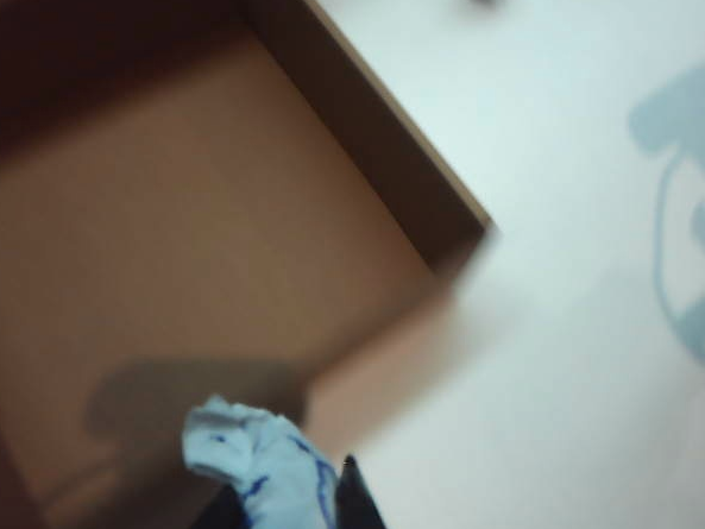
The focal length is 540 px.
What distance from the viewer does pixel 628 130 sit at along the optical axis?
0.959 ft

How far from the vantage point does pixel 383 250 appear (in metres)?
0.258

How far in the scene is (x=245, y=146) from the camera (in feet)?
0.896

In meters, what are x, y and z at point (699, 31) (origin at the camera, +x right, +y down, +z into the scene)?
(0.207, -0.139, 0.321)

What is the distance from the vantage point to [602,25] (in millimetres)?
317

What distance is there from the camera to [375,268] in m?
0.255

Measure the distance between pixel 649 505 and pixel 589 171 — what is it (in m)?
0.159

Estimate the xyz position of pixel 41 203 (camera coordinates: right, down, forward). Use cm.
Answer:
(-14.7, -2.9, 25.6)

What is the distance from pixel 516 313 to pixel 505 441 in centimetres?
5.8

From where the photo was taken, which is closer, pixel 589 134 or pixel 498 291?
pixel 498 291

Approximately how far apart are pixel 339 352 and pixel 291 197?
0.303 feet

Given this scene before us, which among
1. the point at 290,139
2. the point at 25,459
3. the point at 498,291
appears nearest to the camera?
the point at 25,459

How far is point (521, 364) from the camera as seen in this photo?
0.244m

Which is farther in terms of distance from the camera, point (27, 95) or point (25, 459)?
point (27, 95)

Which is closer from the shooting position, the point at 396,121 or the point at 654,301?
the point at 396,121

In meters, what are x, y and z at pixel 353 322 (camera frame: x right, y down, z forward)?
(0.001, 0.026, 0.245)

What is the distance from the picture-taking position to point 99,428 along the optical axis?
223 mm

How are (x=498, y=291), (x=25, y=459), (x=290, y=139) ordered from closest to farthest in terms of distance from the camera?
(x=25, y=459)
(x=498, y=291)
(x=290, y=139)

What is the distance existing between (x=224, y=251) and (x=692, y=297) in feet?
0.738

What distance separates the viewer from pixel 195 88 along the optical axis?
0.283 metres

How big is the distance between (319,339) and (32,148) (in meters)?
0.170

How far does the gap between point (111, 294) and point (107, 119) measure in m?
0.093

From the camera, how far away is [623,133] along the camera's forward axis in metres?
0.291
